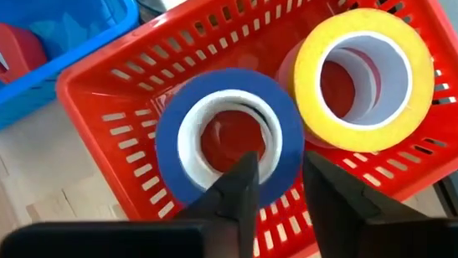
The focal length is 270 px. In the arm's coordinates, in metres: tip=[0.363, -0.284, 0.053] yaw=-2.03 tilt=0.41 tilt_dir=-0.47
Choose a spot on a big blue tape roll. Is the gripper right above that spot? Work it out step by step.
Big blue tape roll: pixel (231, 89)
Where the gripper would land: (283, 159)
Offset right in the image ≈ -0.022 m
Offset up in the image ≈ 0.028 m
Image right, in the arm's axes = (cos(yaw), sin(yaw)) = (cos(-2.03), sin(-2.03)) = (-0.443, -0.896)
Image up, in the arm's axes = (-sin(yaw), cos(yaw)) = (0.896, -0.443)
Move = offset right * image right + offset up * image up = -0.022 * (-0.443, -0.896) + 0.028 * (0.896, -0.443) = (0.035, 0.007) m
New position = tip + move = (0.363, -0.284) + (0.035, 0.007) = (0.398, -0.277) m
Length of the move = sqrt(0.035^2 + 0.007^2) = 0.036 m
Lined up (within 0.02 m)? 0.036 >= 0.02, so no
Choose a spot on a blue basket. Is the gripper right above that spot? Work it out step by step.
Blue basket: pixel (67, 1)
Where the gripper would land: (283, 159)
Offset right in the image ≈ -0.123 m
Offset up in the image ≈ 0.087 m
Image right, in the arm's axes = (cos(yaw), sin(yaw)) = (cos(-2.03), sin(-2.03)) = (-0.443, -0.896)
Image up, in the arm's axes = (-sin(yaw), cos(yaw)) = (0.896, -0.443)
Move = offset right * image right + offset up * image up = -0.123 * (-0.443, -0.896) + 0.087 * (0.896, -0.443) = (0.132, 0.072) m
New position = tip + move = (0.363, -0.284) + (0.132, 0.072) = (0.495, -0.212) m
Length of the move = sqrt(0.132^2 + 0.072^2) = 0.150 m
Lined up (within 0.02 m)? 0.150 >= 0.02, so no
